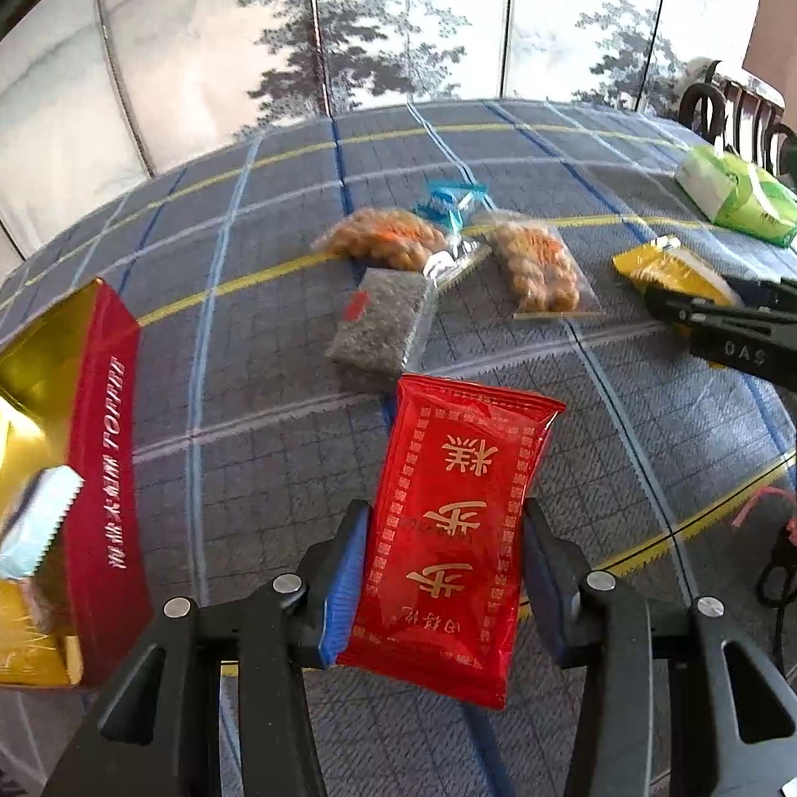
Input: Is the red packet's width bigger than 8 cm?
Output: No
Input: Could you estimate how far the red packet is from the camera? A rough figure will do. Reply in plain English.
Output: The red packet appears at a camera distance of 9 cm.
